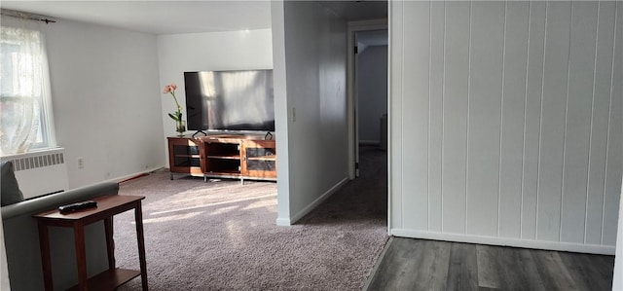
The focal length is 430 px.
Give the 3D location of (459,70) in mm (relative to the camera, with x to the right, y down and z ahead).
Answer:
(1053, -532, 3078)

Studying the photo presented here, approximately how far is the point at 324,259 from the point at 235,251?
0.65m

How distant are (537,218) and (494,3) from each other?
1.51 m

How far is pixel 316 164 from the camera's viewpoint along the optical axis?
4.37m

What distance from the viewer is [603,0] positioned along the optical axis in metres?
2.74

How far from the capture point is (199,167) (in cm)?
568

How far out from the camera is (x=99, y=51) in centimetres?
541

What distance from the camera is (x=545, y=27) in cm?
288

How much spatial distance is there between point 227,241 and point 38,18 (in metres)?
3.34

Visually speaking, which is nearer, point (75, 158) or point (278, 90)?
point (278, 90)

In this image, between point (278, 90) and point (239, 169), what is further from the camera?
point (239, 169)

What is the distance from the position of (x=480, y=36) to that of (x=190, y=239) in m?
2.59

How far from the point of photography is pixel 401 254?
300 cm

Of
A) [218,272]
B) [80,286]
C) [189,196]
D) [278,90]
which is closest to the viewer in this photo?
[80,286]

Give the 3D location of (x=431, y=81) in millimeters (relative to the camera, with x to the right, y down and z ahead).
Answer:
(873, -467, 3152)

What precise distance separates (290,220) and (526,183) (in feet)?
6.02

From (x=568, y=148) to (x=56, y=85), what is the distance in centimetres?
506

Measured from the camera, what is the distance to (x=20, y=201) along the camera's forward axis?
219 cm

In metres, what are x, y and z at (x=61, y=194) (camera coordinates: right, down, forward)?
(-1.33, 0.26, 2.30)

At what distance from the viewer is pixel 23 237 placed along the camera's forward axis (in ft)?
6.77

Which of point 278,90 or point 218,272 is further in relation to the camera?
point 278,90

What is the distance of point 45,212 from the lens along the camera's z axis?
2.13 metres

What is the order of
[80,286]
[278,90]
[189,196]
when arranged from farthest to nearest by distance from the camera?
[189,196], [278,90], [80,286]
